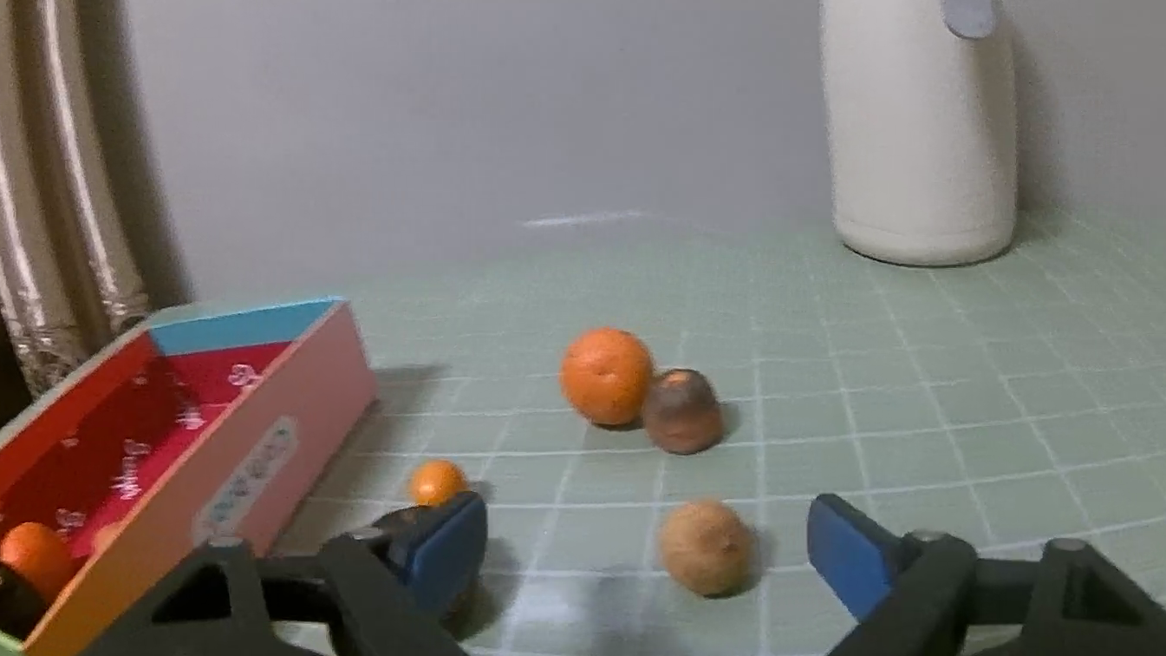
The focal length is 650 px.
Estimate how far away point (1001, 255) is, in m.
0.381
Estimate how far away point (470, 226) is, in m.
0.556
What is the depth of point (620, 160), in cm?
51.0
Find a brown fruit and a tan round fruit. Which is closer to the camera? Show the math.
Brown fruit: pixel (683, 411), depth ≈ 24.3 cm
Tan round fruit: pixel (706, 546), depth ≈ 17.4 cm
Compare the depths: 17.4 < 24.3
Answer: tan round fruit
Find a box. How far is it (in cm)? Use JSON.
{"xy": [258, 455], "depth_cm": 21.8}
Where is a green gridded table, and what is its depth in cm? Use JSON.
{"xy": [1012, 411], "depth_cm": 23.7}
